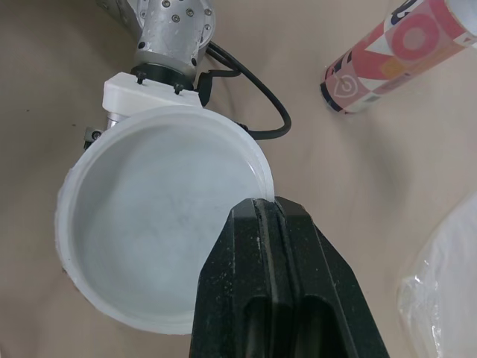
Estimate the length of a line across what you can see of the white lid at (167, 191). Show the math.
Physical span ≈ 6.9 cm
Edges: (95, 306), (217, 113)
Apparent span = √((217 - 95)² + (306 - 113)²) = 228 px
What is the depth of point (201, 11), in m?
0.212
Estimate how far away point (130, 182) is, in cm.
10.1
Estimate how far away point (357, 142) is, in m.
0.357
